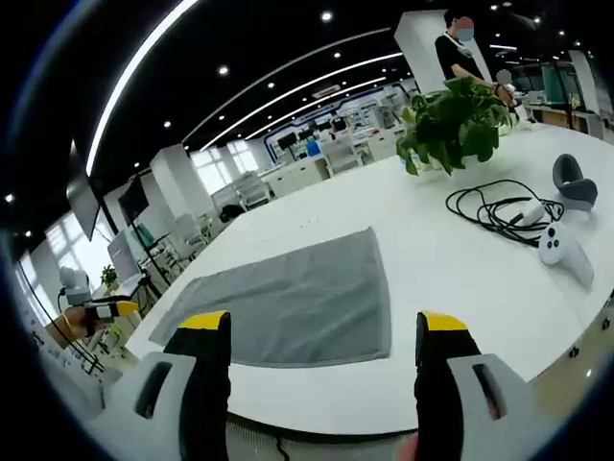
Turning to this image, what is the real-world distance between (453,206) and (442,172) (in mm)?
262

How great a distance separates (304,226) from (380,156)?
2.34 m

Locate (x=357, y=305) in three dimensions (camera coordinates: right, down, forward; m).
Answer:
(0.064, 0.132, 0.305)

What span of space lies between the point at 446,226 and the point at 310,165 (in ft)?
8.77

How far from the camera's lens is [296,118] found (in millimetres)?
5720

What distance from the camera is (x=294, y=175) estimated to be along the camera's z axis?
117.45 inches

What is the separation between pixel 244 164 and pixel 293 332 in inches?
255.62

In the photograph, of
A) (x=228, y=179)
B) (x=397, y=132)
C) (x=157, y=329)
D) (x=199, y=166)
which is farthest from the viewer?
(x=228, y=179)

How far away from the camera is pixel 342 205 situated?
72.7cm

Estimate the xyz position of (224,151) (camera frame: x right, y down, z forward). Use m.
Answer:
(-3.047, -2.382, 5.886)

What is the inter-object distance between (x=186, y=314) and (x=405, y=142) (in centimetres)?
85.8

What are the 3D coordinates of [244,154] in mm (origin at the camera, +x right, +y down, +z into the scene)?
(-2399, -2271, 6056)

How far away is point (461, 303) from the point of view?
214mm

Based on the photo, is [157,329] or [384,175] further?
[384,175]

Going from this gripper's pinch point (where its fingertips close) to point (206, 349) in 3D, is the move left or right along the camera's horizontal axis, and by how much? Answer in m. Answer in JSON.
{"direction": "left", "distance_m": 0.060}

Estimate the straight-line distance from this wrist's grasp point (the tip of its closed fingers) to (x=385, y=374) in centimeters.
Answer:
15.3

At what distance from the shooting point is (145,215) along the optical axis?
3.70 m

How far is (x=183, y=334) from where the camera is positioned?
7.3 cm

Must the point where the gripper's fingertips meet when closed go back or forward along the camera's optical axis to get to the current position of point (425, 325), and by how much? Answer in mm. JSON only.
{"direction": "back", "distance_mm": 47}

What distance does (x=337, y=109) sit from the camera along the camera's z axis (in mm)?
5547

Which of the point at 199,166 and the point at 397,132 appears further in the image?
the point at 199,166

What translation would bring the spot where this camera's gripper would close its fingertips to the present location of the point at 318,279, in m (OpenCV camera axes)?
(-0.011, 0.060, 0.281)

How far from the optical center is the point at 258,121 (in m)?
5.73

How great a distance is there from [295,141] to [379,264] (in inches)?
240.74

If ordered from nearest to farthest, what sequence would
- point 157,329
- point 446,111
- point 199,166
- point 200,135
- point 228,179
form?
point 446,111 → point 157,329 → point 200,135 → point 199,166 → point 228,179

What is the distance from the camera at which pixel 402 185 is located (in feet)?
2.15

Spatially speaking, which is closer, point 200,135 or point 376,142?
point 376,142
